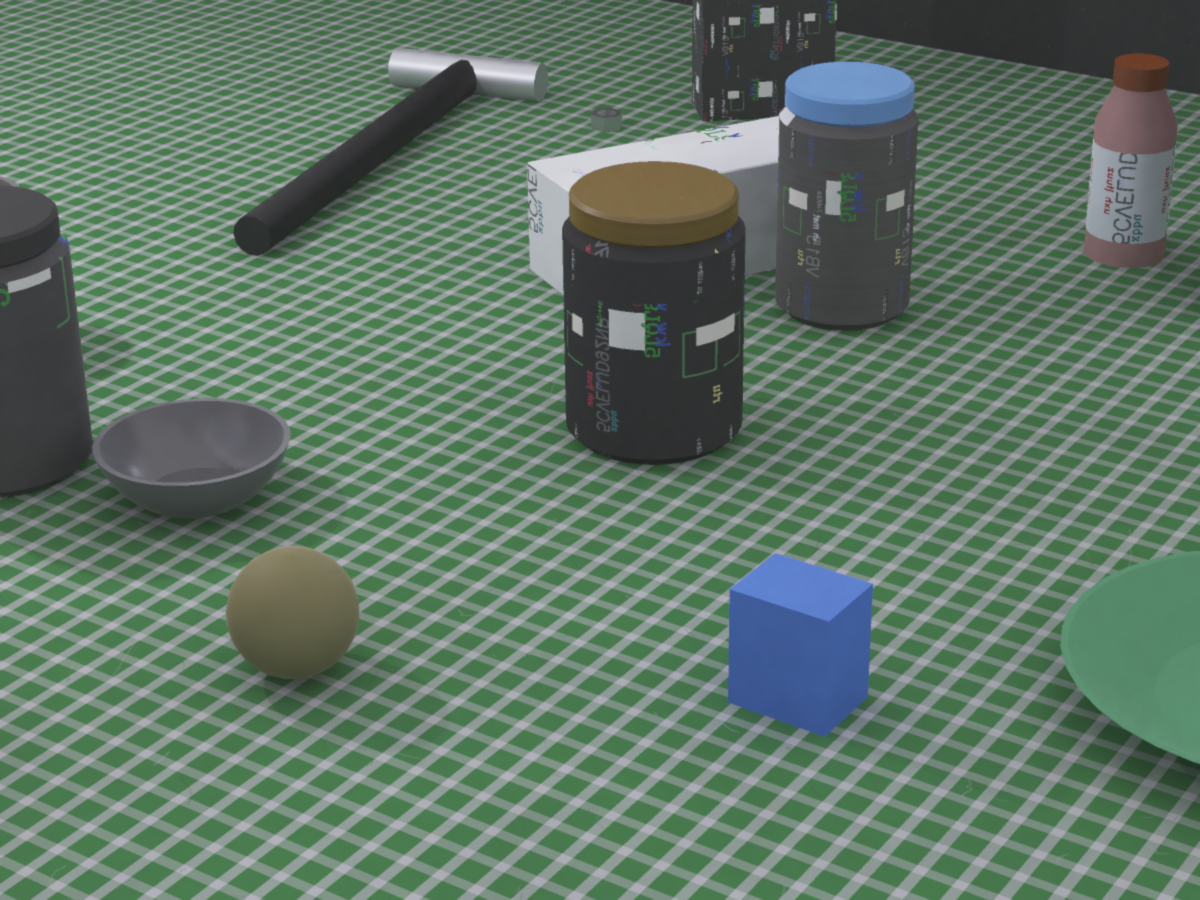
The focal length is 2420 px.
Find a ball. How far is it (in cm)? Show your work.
Location: (292, 612)
Endpoints: (226, 612), (359, 612)
Size in pixels = 359 − 226 = 133 px
Physical size ≈ 5.4 cm
Distance = focal length × physical size ÷ size in pixels = 2420 × 5.4 ÷ 133 = 98.3 cm
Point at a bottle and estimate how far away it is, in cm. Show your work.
Location: (1132, 166)
Endpoints: (1123, 267), (1142, 54)
Size in pixels = √((1142 − 1123)² + (267 − 54)²) = 214 px
Physical size ≈ 12.2 cm
Distance = focal length × physical size ÷ size in pixels = 2420 × 12.2 ÷ 214 = 138.0 cm
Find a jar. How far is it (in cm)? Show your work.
Location: (846, 195)
Endpoints: (842, 330), (850, 62)
Size in pixels = √((850 − 842)² + (330 − 62)²) = 268 px
Physical size ≈ 14.5 cm
Distance = focal length × physical size ÷ size in pixels = 2420 × 14.5 ÷ 268 = 130.9 cm
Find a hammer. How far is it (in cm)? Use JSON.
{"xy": [388, 134], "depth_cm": 155.9}
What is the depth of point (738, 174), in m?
1.363
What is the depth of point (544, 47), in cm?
179.0
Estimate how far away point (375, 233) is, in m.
1.461
